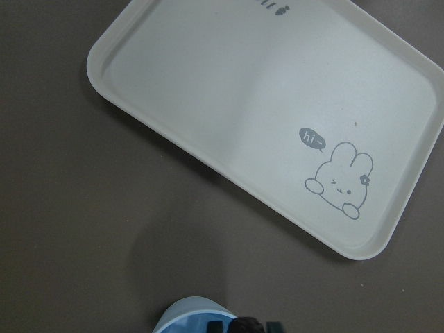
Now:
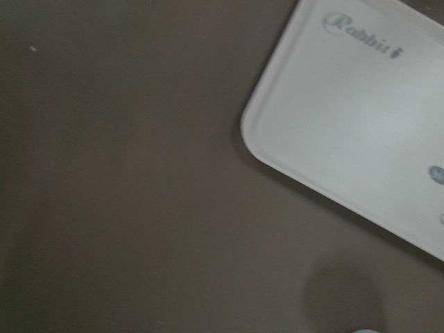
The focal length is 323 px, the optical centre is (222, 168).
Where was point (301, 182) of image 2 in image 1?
[147, 125]
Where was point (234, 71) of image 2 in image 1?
[93, 3]
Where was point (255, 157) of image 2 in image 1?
[102, 95]
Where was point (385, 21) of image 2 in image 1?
out of view
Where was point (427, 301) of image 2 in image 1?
[283, 274]
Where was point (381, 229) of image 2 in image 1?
[238, 189]
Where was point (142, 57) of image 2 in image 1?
out of view
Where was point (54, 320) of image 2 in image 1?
out of view
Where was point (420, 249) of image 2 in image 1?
[281, 215]
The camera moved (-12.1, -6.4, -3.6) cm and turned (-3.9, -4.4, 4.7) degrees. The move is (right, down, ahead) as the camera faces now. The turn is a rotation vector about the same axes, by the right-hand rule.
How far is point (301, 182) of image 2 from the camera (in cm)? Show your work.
In image 1: (147, 125)
Lens distortion: small
Without the rotation = (147, 125) rotated by (3.9, 4.4, -4.7) degrees = (168, 109)
Shift in x = 168 - 301 = -133 px
Pixels from centre = 168 - 222 = -54 px
Depth = (focal length × move right - pixels from centre × move ahead) / shift = (323 × (-12.1) - (-54) × (-3.6)) / (-133) = (-3908.3 - 194.4) / (-133) = -4102.7 / (-133) = 30.8 cm
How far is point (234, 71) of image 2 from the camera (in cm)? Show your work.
In image 1: (93, 3)
Lens distortion: small
Without the rotation = (93, 3) rotated by (3.9, 4.4, -4.7) degrees = (103, -10)
Shift in x = 103 - 234 = -131 px
Pixels from centre = 103 - 222 = -119 px
Depth = (focal length × move right - pixels from centre × move ahead) / shift = (323 × (-12.1) - (-119) × (-3.6)) / (-131) = (-3908.3 - 428.4) / (-131) = -4336.7 / (-131) = 33.1 cm
